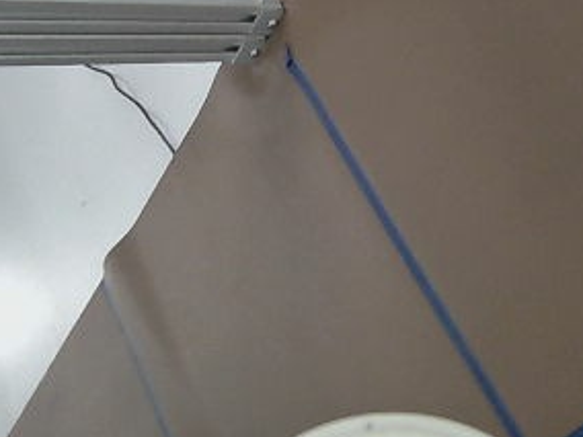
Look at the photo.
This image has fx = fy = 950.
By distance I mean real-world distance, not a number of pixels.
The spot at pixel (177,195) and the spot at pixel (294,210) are 17 cm apart.
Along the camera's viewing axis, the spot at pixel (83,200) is 126 cm out.
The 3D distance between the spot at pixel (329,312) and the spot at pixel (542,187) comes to 23 cm.
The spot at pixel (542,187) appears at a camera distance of 56 cm.
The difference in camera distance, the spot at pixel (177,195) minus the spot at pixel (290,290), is 12 cm.
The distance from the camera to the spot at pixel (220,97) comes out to 80 cm.
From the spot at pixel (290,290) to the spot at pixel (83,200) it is 58 cm.
